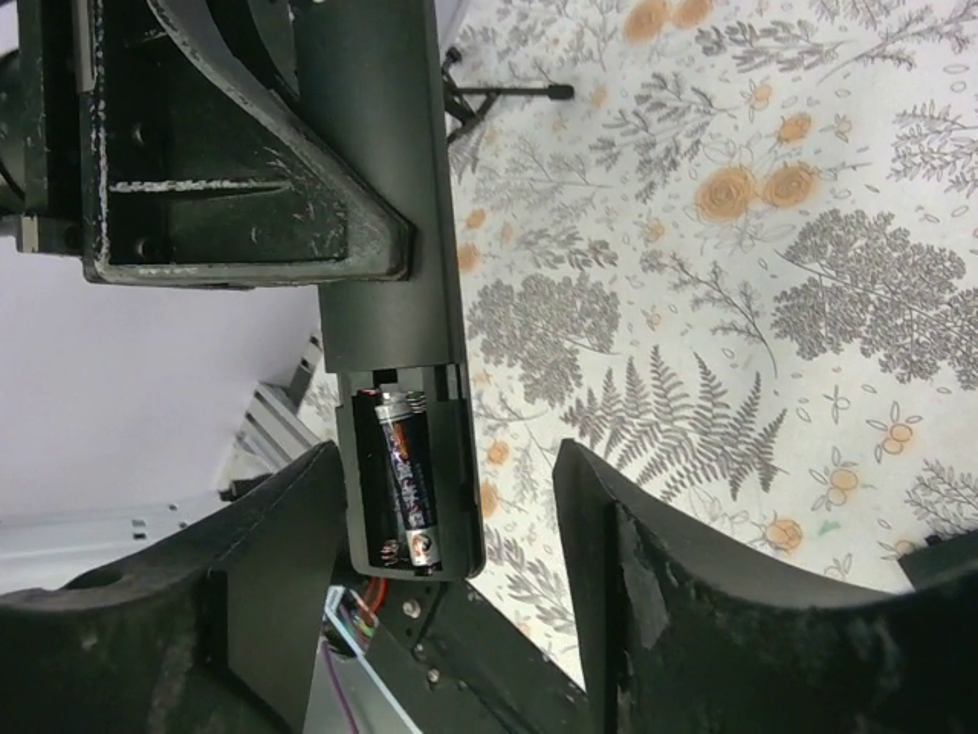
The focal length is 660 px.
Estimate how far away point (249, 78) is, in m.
0.169
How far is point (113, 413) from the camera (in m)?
0.737
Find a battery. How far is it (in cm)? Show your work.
Position in the image: (402, 412)
Opposite edges: (398, 393), (418, 566)
Size in pixels = √((418 - 398)² + (566 - 393)²) = 174 px
Real size ≈ 4.4 cm
Depth = focal length × real size / size in pixels = 660 × 4.4 / 174 = 16.7 cm
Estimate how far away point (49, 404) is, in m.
0.691
